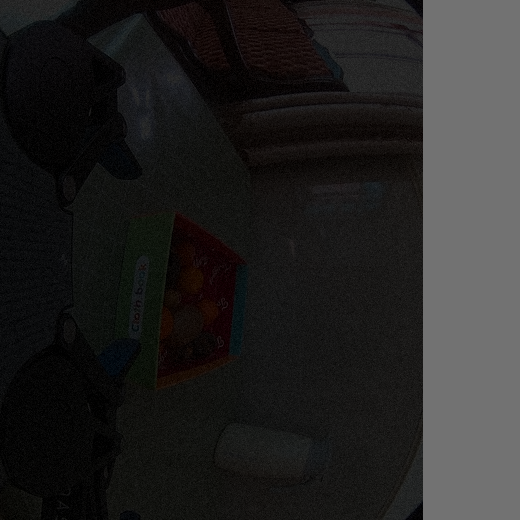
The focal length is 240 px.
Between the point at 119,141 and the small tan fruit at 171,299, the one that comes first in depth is the point at 119,141.
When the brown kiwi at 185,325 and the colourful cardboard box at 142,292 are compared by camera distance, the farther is the brown kiwi.
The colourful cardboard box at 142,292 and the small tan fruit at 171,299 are 6.5 centimetres apart.
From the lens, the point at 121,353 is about 11.5 centimetres away.
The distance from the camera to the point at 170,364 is 28.5 centimetres.
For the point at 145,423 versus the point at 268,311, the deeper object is the point at 268,311.
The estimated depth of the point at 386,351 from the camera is 43.3 centimetres.
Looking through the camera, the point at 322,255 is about 57.9 centimetres away.
